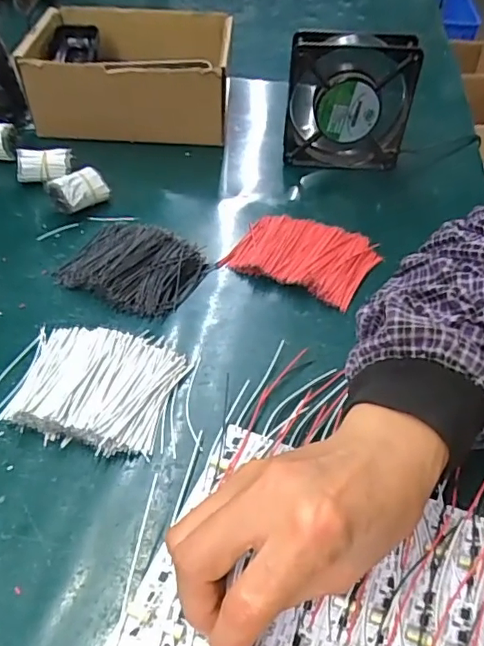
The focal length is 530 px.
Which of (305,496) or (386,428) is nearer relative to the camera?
(305,496)

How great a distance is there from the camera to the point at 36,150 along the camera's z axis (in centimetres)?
55.0

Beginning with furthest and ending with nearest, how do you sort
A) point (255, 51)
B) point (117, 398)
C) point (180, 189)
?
point (255, 51)
point (180, 189)
point (117, 398)

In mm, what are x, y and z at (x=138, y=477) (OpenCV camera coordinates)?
(-61, 92, 309)

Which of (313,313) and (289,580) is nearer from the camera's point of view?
(289,580)

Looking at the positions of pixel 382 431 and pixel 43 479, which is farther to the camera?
pixel 43 479

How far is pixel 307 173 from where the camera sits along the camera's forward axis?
58.1 centimetres

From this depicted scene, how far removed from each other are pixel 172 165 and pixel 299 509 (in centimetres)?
47.2

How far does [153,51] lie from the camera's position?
0.743 metres

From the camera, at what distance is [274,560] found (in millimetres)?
201

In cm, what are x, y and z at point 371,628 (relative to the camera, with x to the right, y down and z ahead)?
(6.2, 14.7, 25.0)

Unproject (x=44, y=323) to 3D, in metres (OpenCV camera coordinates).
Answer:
(-0.151, 0.001, 0.404)

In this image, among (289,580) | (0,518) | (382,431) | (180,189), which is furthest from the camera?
(180,189)

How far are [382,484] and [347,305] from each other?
0.212 m

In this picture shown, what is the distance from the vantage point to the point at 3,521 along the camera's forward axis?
0.937 feet

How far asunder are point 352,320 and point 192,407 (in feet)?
0.488

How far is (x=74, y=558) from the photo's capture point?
27.3 centimetres

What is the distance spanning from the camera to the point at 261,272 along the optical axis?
0.447m

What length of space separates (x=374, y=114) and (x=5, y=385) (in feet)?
1.393

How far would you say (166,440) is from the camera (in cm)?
33.0

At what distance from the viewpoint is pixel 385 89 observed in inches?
20.89

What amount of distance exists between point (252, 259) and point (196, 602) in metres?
0.293

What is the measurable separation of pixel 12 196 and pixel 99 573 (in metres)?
0.416
